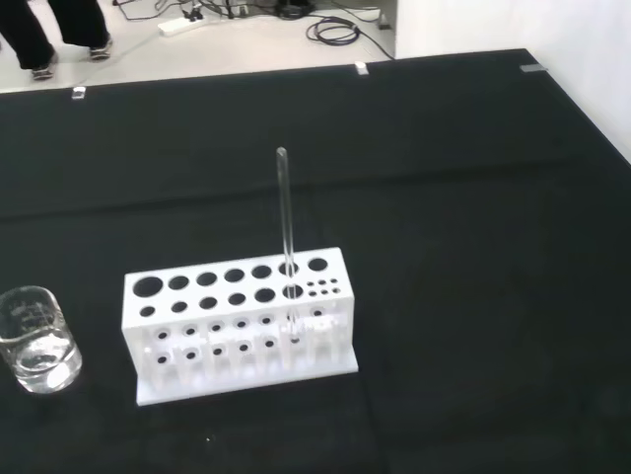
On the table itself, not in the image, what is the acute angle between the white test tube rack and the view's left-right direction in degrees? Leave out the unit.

9

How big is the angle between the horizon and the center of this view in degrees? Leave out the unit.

44

